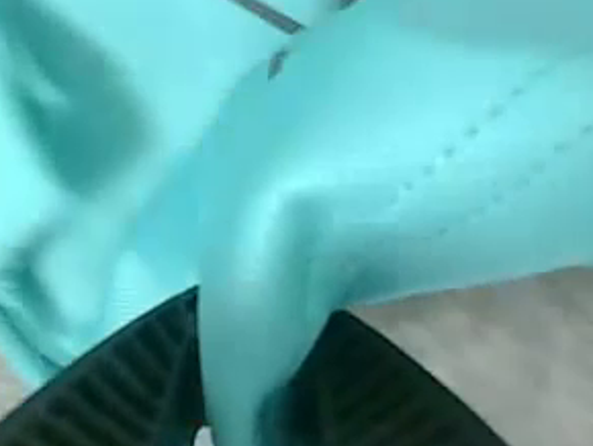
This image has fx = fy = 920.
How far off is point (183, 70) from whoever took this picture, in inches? I'd estimate 7.5 inches.
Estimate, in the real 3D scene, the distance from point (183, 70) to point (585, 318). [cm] roughly 10.9 centimeters
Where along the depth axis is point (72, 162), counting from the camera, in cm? I'd say 19.9 centimeters.
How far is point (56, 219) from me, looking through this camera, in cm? Close to 20.6 centimeters.
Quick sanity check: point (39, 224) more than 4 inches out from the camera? Yes
